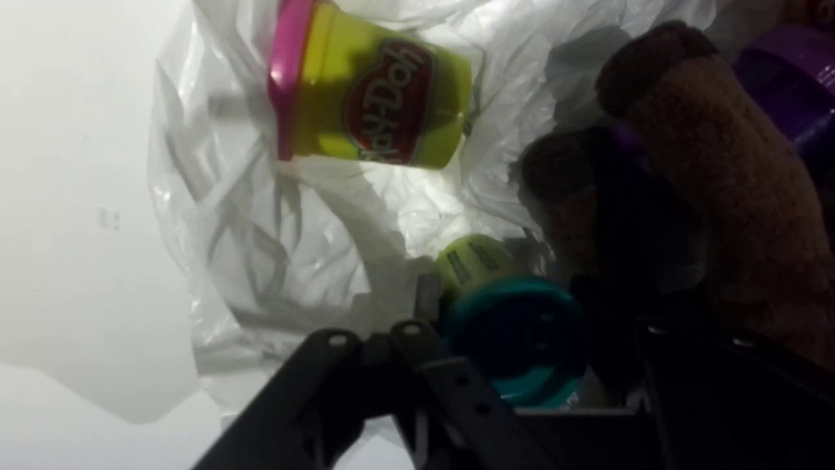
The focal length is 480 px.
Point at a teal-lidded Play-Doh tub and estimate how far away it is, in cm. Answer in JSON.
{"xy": [512, 327], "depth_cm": 14.1}
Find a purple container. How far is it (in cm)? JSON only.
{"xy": [787, 87], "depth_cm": 13.6}
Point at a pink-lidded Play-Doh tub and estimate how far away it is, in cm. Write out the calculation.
Pixel: (378, 97)
Endpoints: (267, 78), (471, 90)
Size in pixels = √((471 − 267)² + (90 − 78)²) = 204 px
True size ≈ 5.8 cm
Depth = focal length × true size / size in pixels = 480 × 5.8 / 204 = 13.6 cm
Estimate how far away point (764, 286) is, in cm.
11.7
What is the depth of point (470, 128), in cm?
16.9
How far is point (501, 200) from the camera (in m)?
0.179
